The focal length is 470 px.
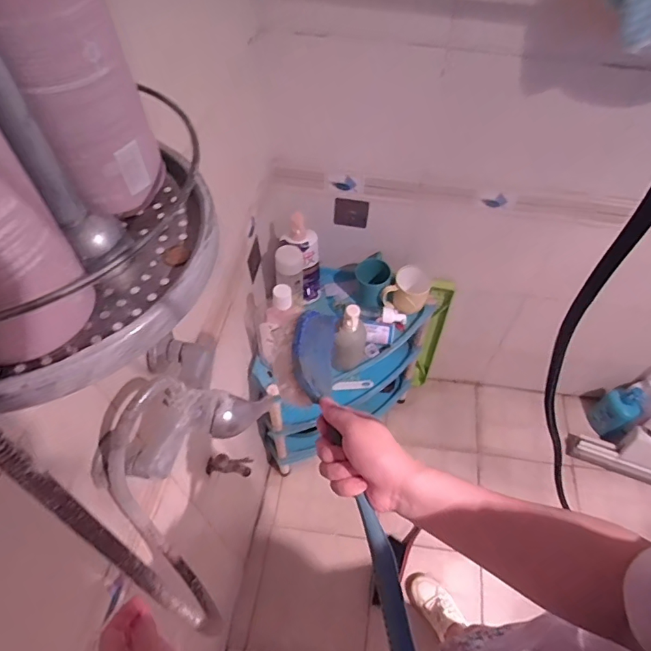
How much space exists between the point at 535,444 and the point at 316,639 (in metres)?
0.84

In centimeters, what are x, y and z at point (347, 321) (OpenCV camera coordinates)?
(4.5, -0.7, 94.1)

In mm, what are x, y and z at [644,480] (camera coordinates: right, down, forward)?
(933, 453, 1318)

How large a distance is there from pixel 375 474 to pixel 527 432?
1209 mm

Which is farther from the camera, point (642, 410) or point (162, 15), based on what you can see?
point (642, 410)

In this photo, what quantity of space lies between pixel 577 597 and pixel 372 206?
2.828 feet

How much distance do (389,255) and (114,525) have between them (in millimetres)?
856

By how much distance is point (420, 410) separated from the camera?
1574mm

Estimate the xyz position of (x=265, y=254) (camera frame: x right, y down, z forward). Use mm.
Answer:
(-137, -162, 1099)

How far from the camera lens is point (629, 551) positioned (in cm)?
35.0

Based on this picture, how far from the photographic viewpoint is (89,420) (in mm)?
486

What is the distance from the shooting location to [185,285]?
1.064 feet

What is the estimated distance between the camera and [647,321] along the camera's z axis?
144.3cm

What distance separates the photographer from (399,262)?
1.20 meters

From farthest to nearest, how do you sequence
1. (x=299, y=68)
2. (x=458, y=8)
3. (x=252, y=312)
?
(x=252, y=312) → (x=299, y=68) → (x=458, y=8)

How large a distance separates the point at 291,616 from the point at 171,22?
4.247 feet

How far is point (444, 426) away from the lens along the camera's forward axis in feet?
4.87

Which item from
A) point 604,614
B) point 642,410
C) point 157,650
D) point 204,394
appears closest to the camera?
point 604,614

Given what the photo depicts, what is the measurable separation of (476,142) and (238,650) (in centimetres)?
127.3

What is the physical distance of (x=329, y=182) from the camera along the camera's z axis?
3.408 feet

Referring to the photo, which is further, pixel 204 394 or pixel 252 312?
pixel 252 312

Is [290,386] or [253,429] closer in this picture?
[290,386]

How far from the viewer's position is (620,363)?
166.9 cm
